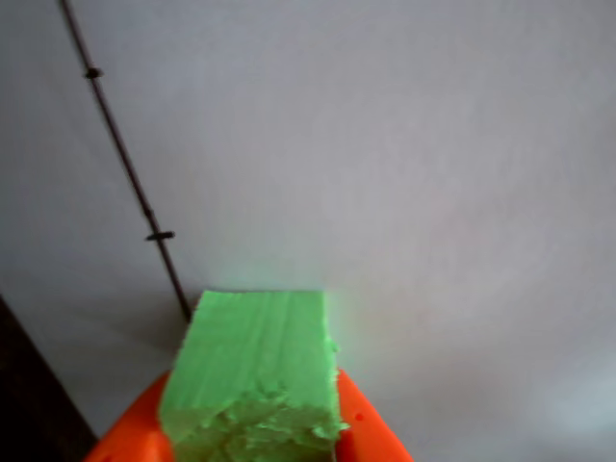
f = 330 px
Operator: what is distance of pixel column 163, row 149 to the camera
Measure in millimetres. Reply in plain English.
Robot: Pixel column 163, row 149 lies at roughly 62 millimetres from the camera.
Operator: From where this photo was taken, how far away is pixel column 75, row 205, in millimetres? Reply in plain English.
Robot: The camera sees pixel column 75, row 205 at a depth of 67 millimetres.
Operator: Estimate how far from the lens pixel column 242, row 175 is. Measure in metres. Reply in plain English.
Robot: From where the picture was taken, pixel column 242, row 175 is about 0.064 metres away.
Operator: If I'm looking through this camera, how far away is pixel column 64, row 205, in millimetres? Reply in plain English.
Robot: Seen from the camera, pixel column 64, row 205 lies at a depth of 67 millimetres.
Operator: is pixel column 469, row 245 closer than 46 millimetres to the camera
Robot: No.
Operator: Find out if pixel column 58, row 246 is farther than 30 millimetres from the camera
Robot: Yes.
